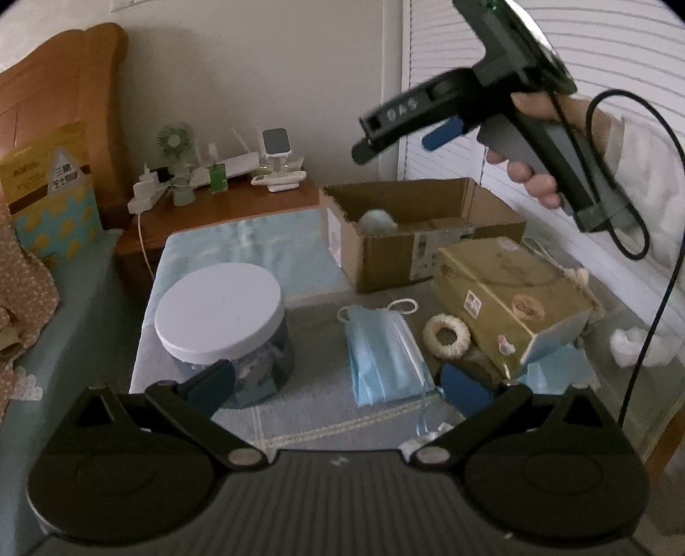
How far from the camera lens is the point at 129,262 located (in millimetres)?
580

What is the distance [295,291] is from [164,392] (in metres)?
0.251

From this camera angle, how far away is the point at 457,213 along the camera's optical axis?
0.458 meters

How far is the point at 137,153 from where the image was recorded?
0.774m

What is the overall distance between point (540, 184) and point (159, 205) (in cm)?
81.8

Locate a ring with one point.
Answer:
(446, 336)

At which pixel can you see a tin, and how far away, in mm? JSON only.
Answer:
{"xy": [223, 329], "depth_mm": 196}

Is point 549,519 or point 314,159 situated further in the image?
point 314,159

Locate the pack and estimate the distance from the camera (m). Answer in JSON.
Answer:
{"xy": [509, 294], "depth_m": 0.229}

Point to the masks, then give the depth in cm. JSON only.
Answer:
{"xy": [380, 355], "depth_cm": 23.3}

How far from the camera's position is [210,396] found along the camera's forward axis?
11.2cm

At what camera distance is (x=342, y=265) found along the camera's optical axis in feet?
1.158

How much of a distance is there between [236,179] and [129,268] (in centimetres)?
39.0

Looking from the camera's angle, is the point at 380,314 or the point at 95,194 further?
the point at 95,194

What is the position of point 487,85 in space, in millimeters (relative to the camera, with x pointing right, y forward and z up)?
(88, 148, 120)

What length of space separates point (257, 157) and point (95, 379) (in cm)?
70.6

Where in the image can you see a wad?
[633,347]

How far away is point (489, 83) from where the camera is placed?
14.5 centimetres

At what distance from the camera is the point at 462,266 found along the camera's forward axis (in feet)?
0.874

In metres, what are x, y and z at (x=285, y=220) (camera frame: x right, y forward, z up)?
(-0.082, 0.469, 0.102)

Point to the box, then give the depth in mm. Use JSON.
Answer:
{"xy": [410, 239], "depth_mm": 301}

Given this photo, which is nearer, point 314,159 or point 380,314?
point 380,314

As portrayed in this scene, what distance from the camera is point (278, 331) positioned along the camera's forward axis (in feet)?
0.716
